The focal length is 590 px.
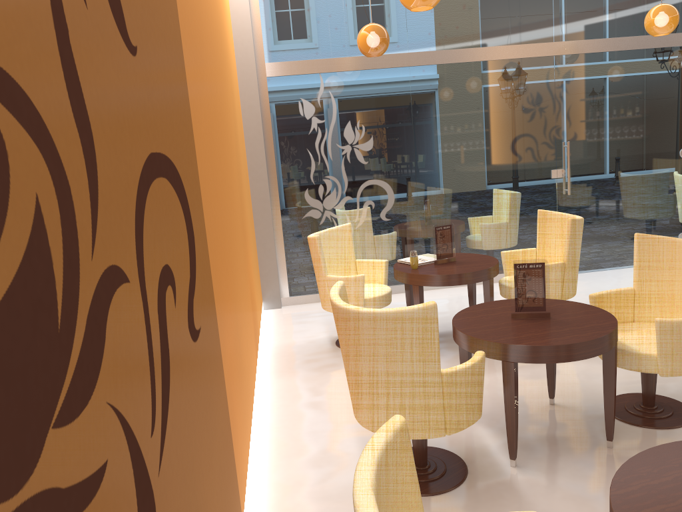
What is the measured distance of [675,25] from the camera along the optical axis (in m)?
5.56

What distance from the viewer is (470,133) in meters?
6.58

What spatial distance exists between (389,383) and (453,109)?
14.9 feet

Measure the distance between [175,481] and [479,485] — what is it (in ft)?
6.51

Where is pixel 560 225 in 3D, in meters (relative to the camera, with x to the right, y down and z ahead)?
(1.89, -0.27, 5.10)

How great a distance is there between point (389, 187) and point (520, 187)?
59.7 inches

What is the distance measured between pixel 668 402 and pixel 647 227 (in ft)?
13.0

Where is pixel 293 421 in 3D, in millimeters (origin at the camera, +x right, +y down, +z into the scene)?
(-307, 1067, 3808)

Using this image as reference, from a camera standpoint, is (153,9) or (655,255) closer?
(153,9)

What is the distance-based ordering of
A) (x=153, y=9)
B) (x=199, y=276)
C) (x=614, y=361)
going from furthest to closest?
(x=614, y=361) > (x=199, y=276) > (x=153, y=9)

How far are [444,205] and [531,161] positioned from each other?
1115 mm

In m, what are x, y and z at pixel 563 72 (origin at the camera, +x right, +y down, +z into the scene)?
(2.47, -2.04, 6.58)

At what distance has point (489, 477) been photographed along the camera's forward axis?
3.00 m

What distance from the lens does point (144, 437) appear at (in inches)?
45.6

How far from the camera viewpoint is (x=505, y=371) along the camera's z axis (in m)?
2.97

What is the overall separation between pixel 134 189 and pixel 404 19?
5663 mm

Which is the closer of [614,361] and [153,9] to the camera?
[153,9]

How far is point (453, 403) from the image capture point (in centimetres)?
271

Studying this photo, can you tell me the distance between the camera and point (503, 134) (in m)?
6.63

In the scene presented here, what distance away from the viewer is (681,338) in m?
3.10

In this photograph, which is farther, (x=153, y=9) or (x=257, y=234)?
(x=257, y=234)

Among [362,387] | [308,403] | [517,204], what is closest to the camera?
[362,387]

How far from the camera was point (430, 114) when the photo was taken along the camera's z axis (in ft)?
21.3
